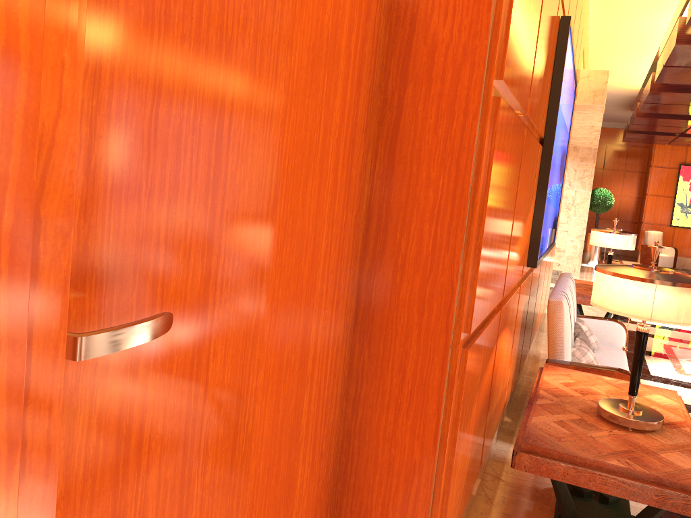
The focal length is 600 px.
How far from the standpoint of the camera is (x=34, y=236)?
14.6 inches

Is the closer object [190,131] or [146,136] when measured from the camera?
[146,136]

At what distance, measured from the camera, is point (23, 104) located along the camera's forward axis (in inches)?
12.8

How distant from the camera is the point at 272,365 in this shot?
147 cm

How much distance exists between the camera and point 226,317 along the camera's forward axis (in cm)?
125

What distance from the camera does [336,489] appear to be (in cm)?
203

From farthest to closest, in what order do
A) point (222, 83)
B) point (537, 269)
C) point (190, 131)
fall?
point (537, 269), point (222, 83), point (190, 131)

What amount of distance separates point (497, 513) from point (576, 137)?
9663mm

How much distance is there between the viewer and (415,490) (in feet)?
6.31

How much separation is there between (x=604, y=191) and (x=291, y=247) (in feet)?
49.5

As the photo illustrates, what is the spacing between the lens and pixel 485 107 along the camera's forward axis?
181 centimetres

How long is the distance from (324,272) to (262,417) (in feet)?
1.44

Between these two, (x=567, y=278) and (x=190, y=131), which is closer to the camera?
(x=190, y=131)

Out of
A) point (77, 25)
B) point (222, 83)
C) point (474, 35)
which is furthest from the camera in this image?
point (474, 35)

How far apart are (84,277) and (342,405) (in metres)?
1.27

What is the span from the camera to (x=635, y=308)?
2.42m

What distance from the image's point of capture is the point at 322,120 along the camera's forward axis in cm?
155

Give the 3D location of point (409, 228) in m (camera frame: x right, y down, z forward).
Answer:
(0.20, -0.02, 1.89)

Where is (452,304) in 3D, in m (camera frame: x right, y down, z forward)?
(0.33, 0.21, 1.85)

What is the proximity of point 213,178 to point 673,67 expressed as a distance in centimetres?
769

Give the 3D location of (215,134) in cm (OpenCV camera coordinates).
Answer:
(-24, -19, 112)

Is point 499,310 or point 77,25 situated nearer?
point 77,25

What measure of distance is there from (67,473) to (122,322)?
23 cm
